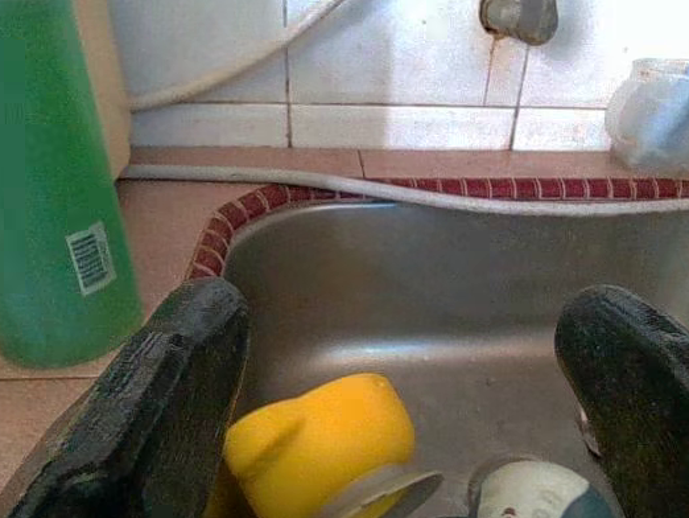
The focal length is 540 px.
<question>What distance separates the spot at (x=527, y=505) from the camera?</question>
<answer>~10.4 in</answer>
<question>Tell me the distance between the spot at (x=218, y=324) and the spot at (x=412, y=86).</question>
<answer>~14.5 in</answer>
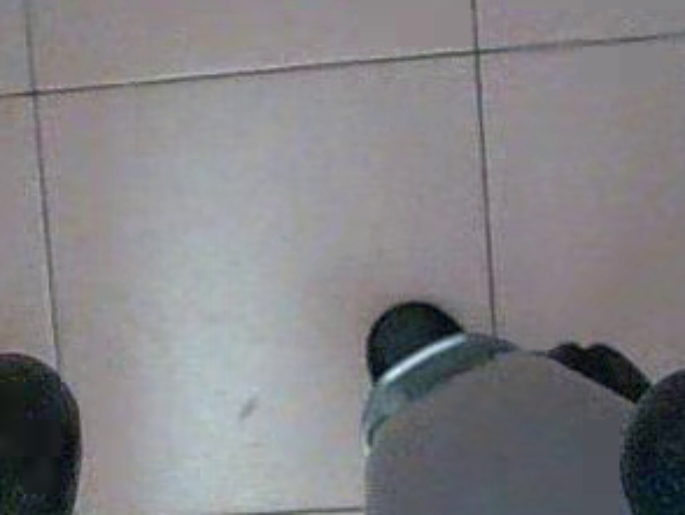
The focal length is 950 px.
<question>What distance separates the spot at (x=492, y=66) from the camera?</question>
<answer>~23.5 in</answer>
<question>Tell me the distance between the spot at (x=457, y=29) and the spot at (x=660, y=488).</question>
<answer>~20.7 in</answer>
